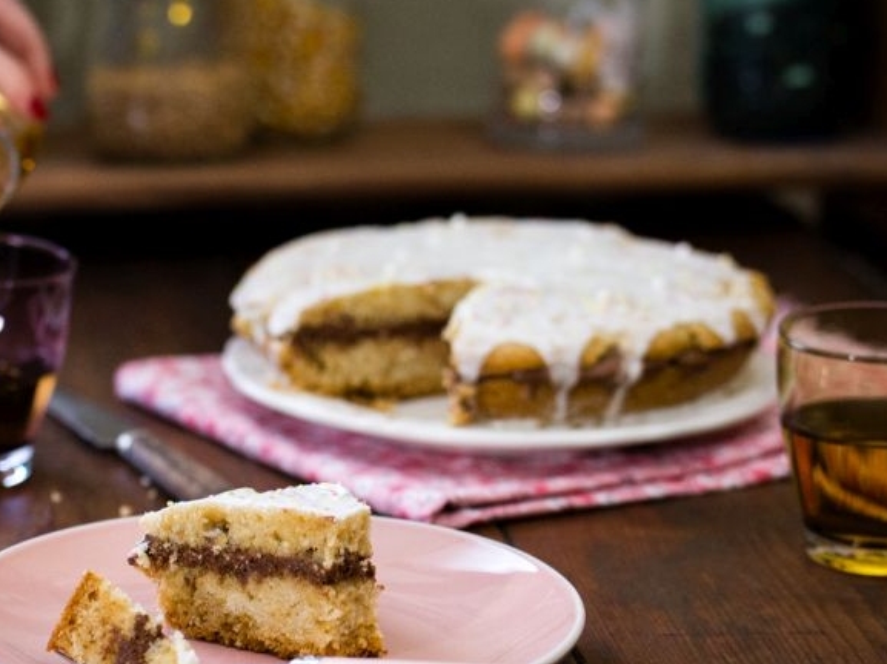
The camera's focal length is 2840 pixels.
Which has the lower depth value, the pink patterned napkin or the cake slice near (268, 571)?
the cake slice
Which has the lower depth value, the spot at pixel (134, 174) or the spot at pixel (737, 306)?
the spot at pixel (737, 306)
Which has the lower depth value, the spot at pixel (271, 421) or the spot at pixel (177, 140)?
the spot at pixel (271, 421)
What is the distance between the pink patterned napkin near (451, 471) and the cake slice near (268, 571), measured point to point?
~23.1 cm
